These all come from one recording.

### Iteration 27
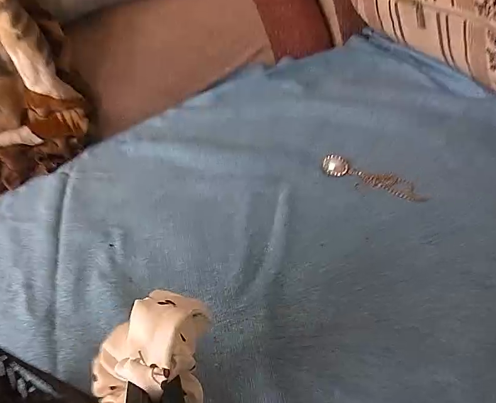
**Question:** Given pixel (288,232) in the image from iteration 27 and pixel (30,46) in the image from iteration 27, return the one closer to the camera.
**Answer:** Pixel (288,232) in the image from iteration 27.

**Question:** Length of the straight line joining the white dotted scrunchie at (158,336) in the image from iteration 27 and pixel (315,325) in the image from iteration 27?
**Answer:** 0.117 meters.


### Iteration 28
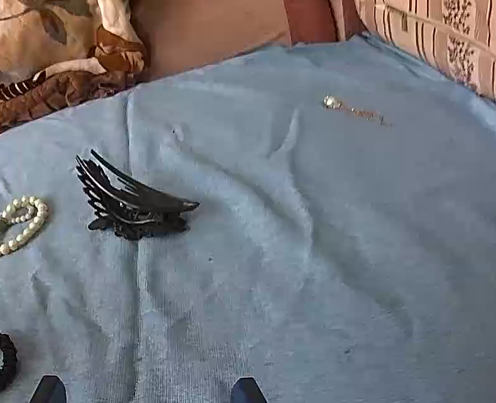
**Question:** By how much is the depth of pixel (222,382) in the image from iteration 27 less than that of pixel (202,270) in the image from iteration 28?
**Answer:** 0.078 meters.


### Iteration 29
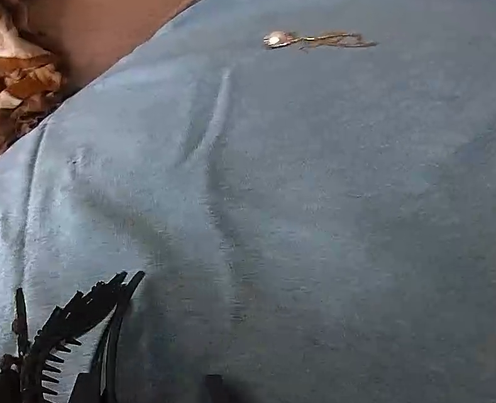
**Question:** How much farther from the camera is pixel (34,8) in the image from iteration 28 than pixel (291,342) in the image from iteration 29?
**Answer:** 0.341 meters.

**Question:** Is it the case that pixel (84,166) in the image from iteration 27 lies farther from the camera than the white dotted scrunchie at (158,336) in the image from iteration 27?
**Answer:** Yes.

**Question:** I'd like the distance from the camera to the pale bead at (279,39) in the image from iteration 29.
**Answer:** 0.276 meters.

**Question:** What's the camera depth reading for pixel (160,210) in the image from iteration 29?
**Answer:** 0.201 meters.

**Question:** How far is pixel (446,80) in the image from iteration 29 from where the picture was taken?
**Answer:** 0.185 meters.

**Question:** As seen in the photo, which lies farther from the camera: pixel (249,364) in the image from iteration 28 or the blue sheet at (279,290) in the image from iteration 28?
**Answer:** The blue sheet at (279,290) in the image from iteration 28.

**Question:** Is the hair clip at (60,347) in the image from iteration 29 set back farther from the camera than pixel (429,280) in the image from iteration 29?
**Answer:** Yes.

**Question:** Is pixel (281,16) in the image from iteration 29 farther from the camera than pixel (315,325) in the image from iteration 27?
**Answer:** Yes.

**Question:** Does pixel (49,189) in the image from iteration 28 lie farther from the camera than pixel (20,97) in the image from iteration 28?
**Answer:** No.

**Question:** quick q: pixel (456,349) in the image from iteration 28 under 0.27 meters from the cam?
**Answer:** Yes.

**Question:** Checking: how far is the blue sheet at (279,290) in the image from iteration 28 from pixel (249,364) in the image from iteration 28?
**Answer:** 0.057 meters.

